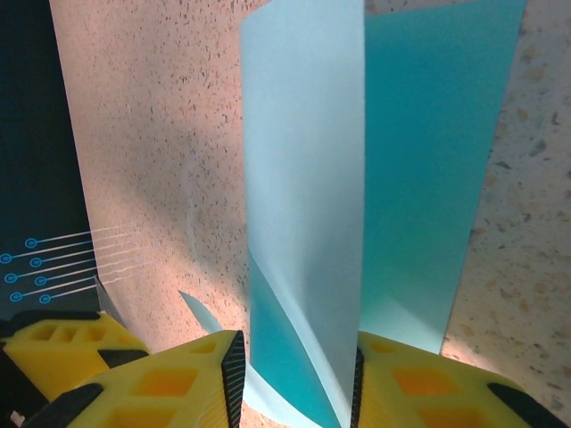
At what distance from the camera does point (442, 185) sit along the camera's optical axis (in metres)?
0.089

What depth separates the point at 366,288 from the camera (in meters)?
0.117

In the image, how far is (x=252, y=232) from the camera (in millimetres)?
165

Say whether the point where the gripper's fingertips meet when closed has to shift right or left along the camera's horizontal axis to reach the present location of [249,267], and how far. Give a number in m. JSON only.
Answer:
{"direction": "left", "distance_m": 0.020}

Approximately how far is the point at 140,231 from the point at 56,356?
19.0cm

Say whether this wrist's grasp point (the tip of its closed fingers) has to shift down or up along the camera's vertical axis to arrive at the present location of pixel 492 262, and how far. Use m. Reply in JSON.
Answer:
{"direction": "up", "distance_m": 0.024}

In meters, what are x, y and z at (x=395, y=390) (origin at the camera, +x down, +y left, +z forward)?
(0.031, -0.019, 0.061)

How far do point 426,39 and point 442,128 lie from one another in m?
0.022

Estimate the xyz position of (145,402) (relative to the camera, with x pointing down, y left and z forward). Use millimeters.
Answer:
(31, 24, 58)

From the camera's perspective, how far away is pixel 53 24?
51.1 cm

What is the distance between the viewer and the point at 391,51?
0.093m

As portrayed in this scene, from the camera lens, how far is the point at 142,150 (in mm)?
283

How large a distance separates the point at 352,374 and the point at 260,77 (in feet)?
0.364

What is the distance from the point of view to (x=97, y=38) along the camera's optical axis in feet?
1.078

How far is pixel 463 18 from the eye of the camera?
7.7cm

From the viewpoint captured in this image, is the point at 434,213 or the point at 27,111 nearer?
the point at 434,213

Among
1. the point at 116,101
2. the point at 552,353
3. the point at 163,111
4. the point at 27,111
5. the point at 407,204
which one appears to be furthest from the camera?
the point at 27,111

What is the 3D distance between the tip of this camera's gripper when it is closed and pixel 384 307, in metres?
0.035

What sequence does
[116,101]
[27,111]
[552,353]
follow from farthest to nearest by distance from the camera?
1. [27,111]
2. [116,101]
3. [552,353]

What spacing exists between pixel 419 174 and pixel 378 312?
4.8 centimetres

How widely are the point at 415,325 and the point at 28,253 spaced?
690 millimetres

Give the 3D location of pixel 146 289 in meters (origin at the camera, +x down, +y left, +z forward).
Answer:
(0.074, 0.145, 0.359)

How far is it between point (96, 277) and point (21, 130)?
0.282 metres

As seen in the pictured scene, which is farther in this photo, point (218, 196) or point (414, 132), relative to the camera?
point (218, 196)

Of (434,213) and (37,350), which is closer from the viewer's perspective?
(434,213)

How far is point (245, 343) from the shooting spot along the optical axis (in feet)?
0.644

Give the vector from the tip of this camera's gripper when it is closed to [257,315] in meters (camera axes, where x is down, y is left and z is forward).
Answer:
(0.015, 0.016, 0.086)
